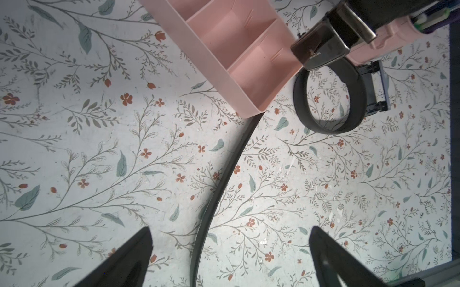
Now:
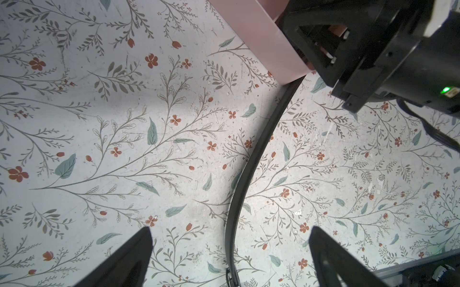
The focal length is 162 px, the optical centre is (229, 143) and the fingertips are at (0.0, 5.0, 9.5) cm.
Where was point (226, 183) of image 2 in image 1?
[193, 213]
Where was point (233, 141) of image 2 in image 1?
[202, 173]
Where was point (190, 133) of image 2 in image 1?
[160, 165]
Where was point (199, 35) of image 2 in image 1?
[173, 78]
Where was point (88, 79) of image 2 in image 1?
[62, 114]
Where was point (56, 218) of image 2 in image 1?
[10, 252]
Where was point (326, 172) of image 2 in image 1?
[290, 202]
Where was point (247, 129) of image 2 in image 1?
[216, 162]
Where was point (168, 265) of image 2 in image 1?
out of view
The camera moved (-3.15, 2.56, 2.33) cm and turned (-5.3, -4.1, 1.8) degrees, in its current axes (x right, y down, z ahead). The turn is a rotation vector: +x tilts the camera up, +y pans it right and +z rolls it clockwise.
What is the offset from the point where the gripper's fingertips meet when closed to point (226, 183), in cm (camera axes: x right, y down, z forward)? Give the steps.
Match in image 1: (193, 213)
Lens distortion: small
Without the rotation = (193, 213) rotated by (5.3, 4.1, -1.8) degrees = (208, 196)
Parallax in x = 208 - 226 = -18 px
Pixels from centre = 208 - 229 = -21 px
Depth = (focal length * move right - pixels from centre * move ahead) / parallax = (162 * (-3.15) - (-21) * 2.33) / (-18) = (-510.3 - (-48.93)) / (-18) = -461.37 / (-18) = 25.6 cm
Right of the camera ~ -0.5 cm
Down from the camera ~ 5.9 cm
From the fingertips = (right, down, depth) - fingertips = (-0.5, 5.9, 25.6) - (0.0, 5.0, 9.5) = (-0.5, 0.9, 16.1) cm
Would the fingertips close on that exact spot? no
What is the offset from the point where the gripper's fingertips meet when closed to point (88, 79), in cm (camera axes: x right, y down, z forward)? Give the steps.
Match in image 1: (62, 114)
Lens distortion: small, but non-square pixels can throw off triangulation
Depth ~ 20.4 cm
Right of the camera ~ -17.9 cm
Down from the camera ~ -7.7 cm
From the fingertips = (right, down, depth) - fingertips = (-17.9, -7.7, 20.4) - (0.0, 5.0, 9.5) = (-17.9, -12.7, 10.9) cm
Would the fingertips close on that exact spot? no
